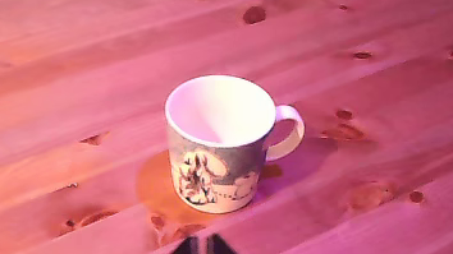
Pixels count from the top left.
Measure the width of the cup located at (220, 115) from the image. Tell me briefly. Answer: Just about 3.6 inches.
